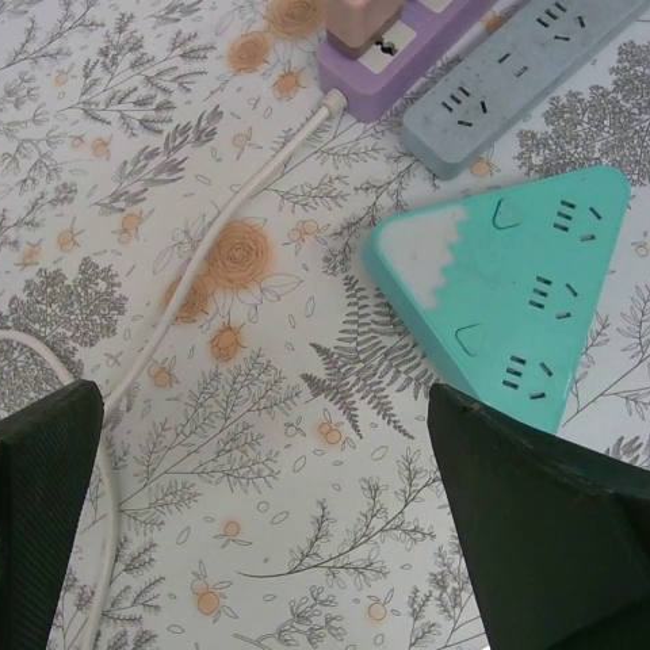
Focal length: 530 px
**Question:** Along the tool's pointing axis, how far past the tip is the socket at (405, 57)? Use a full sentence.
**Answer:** Along the gripper's pointing direction, the socket at (405, 57) lies ahead of the fingertips by 9.1 inches.

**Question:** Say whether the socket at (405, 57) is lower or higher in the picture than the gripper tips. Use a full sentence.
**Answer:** The socket at (405, 57) is higher in the picture.

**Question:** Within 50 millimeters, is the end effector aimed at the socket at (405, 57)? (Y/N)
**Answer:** N

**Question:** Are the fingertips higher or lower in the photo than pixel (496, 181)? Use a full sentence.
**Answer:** In the photo, the fingertips appear lower than pixel (496, 181).

